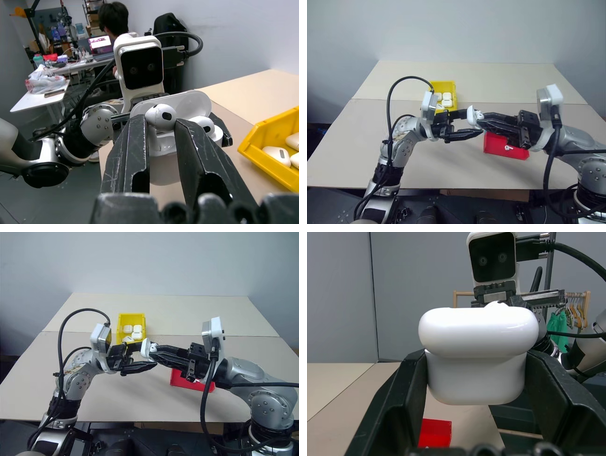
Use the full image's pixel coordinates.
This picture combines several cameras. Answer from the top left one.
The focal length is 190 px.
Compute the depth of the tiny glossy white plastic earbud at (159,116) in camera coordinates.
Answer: 0.096 m
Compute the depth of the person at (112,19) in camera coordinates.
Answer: 1.220 m
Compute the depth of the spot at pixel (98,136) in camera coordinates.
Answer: 0.265 m
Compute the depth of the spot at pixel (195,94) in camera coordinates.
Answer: 0.136 m
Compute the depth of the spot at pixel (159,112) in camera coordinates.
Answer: 0.097 m
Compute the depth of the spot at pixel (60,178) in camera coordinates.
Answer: 0.286 m
